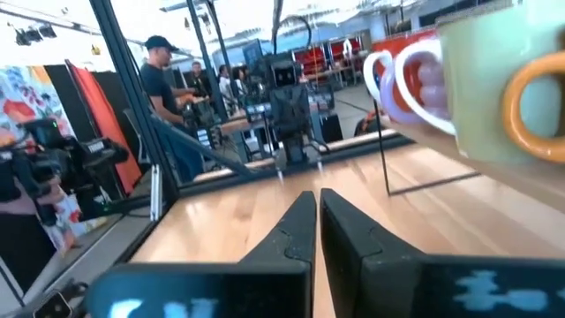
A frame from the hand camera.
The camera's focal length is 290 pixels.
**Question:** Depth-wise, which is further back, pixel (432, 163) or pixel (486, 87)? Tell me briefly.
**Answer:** Pixel (432, 163) is further.

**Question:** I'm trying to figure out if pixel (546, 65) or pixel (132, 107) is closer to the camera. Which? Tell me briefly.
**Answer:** Pixel (546, 65), I think.

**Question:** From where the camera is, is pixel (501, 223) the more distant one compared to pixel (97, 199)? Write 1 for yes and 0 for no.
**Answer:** 0

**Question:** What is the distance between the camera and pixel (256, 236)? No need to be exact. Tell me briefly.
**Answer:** Its depth is about 52 cm.

